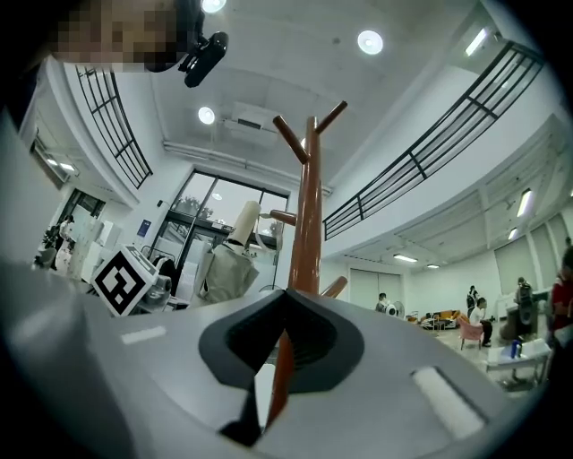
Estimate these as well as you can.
Operator: Under 500 cm from the camera, point <343, 248>?
A) No
B) Yes
Robot: B
Operator: Under 200 cm from the camera, point <220, 187>?
A) No
B) Yes
Robot: A
Operator: Under 600 cm from the camera, point <194, 180>?
A) No
B) Yes
Robot: B
Operator: Under 600 cm from the camera, point <330, 208>?
A) No
B) Yes
Robot: B
Operator: Under 700 cm from the camera, point <286, 180>?
A) No
B) Yes
Robot: B
Operator: Under 200 cm from the camera, point <362, 197>?
A) No
B) Yes
Robot: A
